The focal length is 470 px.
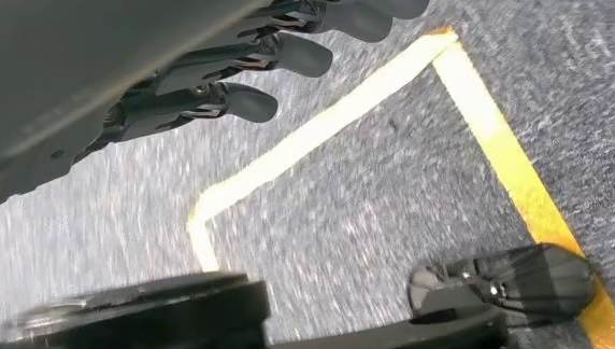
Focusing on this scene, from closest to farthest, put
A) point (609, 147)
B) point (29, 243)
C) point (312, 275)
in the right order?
point (609, 147)
point (312, 275)
point (29, 243)

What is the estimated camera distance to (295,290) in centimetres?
62.2

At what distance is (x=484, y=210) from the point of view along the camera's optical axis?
1.638 feet

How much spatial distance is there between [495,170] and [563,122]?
0.08 metres

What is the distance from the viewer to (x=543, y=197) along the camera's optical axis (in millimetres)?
469

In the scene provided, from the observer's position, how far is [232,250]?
679 millimetres

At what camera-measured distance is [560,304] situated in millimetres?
452

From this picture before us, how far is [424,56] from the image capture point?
1.758 ft

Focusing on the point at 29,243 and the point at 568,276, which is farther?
the point at 29,243

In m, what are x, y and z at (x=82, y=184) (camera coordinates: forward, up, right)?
(0.871, -0.018, -0.418)

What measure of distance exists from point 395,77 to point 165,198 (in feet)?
1.38

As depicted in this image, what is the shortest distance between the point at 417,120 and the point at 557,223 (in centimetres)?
18.5

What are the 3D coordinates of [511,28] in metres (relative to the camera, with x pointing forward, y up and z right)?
(0.487, 0.157, 0.219)

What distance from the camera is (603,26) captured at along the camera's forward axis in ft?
1.45

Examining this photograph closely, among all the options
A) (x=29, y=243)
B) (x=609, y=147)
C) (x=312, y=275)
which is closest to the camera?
(x=609, y=147)

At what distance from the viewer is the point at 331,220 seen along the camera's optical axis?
0.60 m

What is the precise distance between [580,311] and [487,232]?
0.371 ft

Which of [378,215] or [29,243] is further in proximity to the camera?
[29,243]

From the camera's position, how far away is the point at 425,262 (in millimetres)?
530

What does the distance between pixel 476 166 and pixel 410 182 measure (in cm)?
7.8

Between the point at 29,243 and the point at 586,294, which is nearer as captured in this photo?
the point at 586,294

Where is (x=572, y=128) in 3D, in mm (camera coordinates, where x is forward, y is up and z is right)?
(456, 46, 266)

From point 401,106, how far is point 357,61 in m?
0.08
